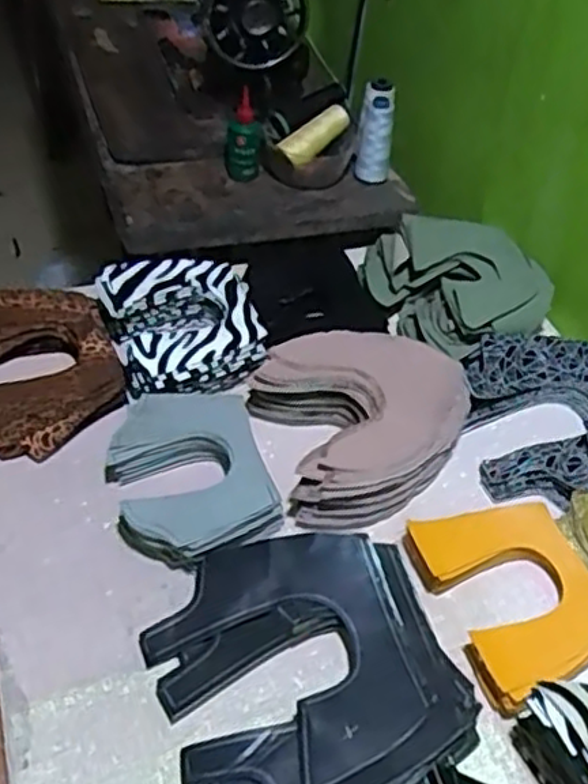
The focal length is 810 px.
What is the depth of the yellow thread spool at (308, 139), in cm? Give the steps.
Endpoints: (286, 158), (348, 114)
True size ≈ 10.0 cm
Size in the image = √((348 − 286)² + (158 − 114)²) = 76 px
Distance = focal length × true size ÷ size in the image = 810 × 10.0 ÷ 76 = 106.6 cm
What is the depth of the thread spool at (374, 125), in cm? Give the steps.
Endpoints: (379, 78), (369, 184)
True size ≈ 14.4 cm
Size in the image = √((379 − 369)² + (184 − 78)²) = 106 px
Distance = focal length × true size ÷ size in the image = 810 × 14.4 ÷ 106 = 110.0 cm
